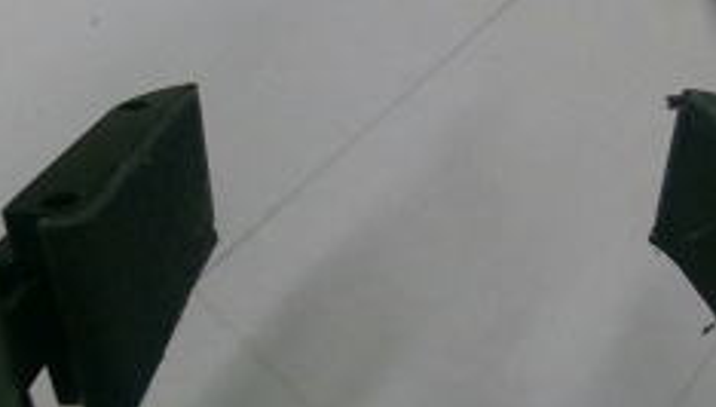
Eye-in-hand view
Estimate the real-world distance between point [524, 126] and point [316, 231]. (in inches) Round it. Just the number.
2
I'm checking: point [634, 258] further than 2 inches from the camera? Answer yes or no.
yes
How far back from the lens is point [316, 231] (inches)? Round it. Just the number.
6
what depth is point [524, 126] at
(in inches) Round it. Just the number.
6
